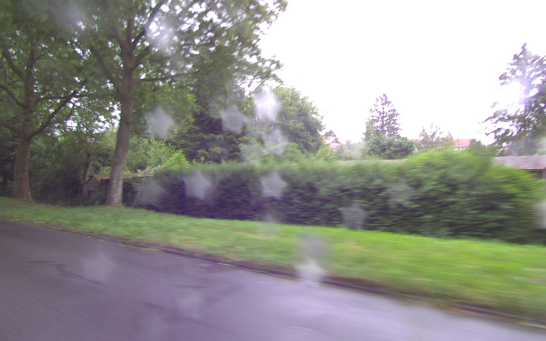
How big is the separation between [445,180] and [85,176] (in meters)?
29.6

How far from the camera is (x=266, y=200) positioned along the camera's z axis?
1736 cm

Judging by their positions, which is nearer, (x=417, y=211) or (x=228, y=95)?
(x=417, y=211)

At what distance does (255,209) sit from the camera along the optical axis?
58.8 ft

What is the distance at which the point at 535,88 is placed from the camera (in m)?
54.3

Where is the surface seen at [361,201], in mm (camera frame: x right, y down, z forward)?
(3116, 1069, 14263)

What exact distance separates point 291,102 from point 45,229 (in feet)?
220

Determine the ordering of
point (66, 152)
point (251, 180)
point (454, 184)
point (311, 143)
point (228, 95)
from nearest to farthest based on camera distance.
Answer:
1. point (454, 184)
2. point (251, 180)
3. point (228, 95)
4. point (66, 152)
5. point (311, 143)

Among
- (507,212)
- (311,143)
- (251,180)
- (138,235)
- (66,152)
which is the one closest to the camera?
(138,235)

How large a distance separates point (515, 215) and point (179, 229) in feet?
32.3

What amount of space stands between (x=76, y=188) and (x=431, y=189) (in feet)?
97.2

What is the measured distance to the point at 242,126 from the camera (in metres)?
49.5

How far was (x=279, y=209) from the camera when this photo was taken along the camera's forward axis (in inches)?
668

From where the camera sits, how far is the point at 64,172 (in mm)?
33701

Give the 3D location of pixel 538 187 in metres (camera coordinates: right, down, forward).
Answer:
(8.02, 0.50, 12.29)

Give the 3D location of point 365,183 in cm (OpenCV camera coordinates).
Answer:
(326, 44, 1441)

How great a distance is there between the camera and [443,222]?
12.6 meters

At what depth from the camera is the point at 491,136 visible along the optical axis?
5915cm

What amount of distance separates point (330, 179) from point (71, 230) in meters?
8.99

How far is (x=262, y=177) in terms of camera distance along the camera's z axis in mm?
18288

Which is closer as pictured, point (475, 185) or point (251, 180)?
point (475, 185)

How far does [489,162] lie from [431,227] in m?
2.63
